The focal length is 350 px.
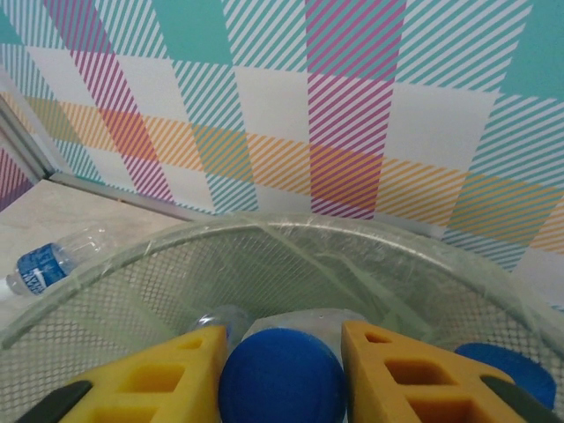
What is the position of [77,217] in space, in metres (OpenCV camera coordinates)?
(-0.356, 0.008, 0.610)

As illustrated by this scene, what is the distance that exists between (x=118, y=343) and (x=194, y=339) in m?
0.128

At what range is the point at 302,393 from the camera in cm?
7.4

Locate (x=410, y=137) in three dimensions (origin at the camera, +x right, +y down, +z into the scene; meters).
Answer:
(0.137, -0.078, 0.358)

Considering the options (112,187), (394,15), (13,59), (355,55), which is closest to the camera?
(394,15)

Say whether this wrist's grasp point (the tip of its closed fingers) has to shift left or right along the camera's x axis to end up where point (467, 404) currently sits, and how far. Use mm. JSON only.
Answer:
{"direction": "right", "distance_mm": 30}

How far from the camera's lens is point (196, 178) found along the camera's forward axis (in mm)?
555

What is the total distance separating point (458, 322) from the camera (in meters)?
0.147

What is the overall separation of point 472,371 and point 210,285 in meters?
0.150

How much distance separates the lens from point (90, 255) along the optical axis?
1.702 feet

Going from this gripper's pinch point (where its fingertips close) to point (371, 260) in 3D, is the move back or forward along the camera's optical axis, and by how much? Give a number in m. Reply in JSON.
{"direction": "forward", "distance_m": 0.067}

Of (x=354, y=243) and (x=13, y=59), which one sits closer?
(x=354, y=243)

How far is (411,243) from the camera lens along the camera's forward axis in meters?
0.158

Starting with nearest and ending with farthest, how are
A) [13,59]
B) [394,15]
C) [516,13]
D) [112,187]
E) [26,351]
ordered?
[26,351], [516,13], [394,15], [13,59], [112,187]

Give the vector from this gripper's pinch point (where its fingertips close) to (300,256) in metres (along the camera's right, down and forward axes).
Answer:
(0.010, -0.013, 0.084)

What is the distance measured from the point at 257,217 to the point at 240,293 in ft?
0.159

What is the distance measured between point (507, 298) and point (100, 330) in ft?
0.611

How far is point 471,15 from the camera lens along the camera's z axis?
264mm

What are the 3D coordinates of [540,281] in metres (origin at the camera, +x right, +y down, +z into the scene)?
(0.319, 0.084, 0.417)

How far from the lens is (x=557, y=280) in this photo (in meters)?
0.406

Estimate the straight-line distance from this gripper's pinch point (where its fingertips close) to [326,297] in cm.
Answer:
9.7

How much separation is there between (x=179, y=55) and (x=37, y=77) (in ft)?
0.983

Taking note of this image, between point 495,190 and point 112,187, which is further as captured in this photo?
point 112,187

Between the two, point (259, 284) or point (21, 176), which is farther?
point (21, 176)

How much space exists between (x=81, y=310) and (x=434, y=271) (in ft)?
0.536

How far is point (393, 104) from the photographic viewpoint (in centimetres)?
34.0

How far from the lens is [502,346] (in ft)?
0.444
